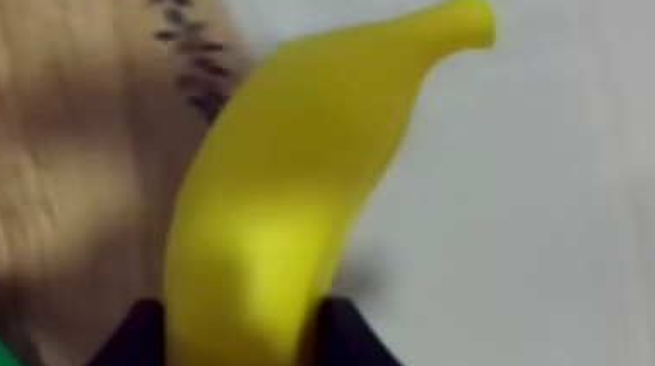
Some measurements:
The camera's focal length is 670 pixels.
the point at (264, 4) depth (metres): 0.294
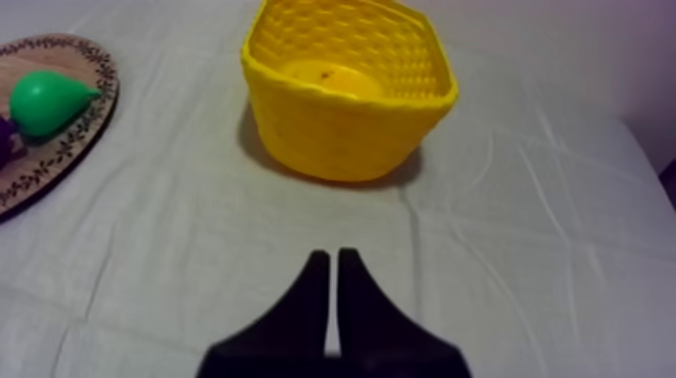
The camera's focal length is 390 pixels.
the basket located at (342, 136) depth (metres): 0.292
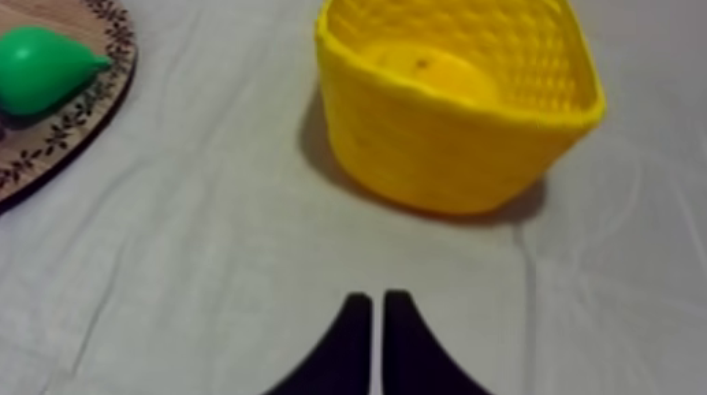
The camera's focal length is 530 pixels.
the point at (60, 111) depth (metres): 0.324
